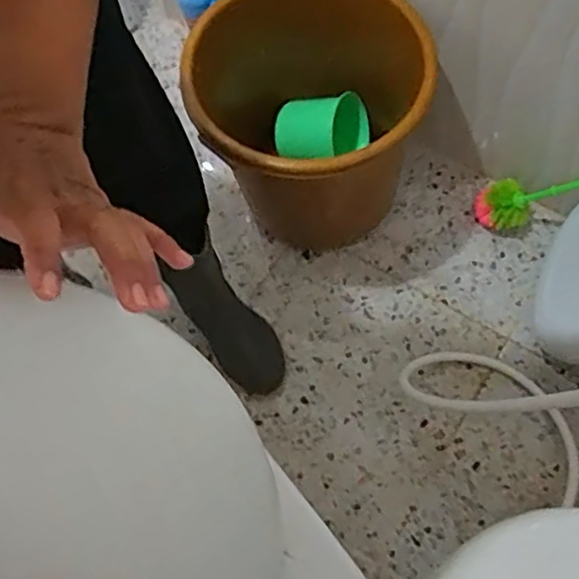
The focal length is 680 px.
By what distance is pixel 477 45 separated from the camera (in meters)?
0.979

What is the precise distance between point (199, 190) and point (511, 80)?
51.0cm

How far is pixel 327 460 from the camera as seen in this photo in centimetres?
104.0

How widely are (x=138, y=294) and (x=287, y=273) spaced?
837mm

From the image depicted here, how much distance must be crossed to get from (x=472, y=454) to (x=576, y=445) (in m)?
0.156

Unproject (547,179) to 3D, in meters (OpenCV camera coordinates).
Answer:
(0.420, -0.178, 1.058)

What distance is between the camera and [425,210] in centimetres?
120.1

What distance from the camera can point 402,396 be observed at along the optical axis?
1.066 metres

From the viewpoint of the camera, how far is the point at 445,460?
1.023 m

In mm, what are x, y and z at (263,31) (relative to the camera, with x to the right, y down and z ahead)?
(-44, -457, 1200)

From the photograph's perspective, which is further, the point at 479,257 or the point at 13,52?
the point at 479,257

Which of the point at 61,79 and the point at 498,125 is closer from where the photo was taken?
the point at 61,79

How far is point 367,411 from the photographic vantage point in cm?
106.6

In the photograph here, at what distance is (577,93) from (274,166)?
0.455 m

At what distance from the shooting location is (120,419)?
0.495 metres

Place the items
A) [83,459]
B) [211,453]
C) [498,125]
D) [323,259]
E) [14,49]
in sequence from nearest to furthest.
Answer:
1. [14,49]
2. [83,459]
3. [211,453]
4. [498,125]
5. [323,259]

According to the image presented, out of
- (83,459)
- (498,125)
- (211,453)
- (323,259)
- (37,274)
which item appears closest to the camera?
(37,274)

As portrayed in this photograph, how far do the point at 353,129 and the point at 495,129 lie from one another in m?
0.248

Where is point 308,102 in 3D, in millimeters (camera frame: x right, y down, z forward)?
(34, -311, 1125)

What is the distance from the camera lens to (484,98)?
1044 millimetres

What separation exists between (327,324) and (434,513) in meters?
0.343

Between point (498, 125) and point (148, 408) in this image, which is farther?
point (498, 125)

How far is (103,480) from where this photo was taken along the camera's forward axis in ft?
1.589
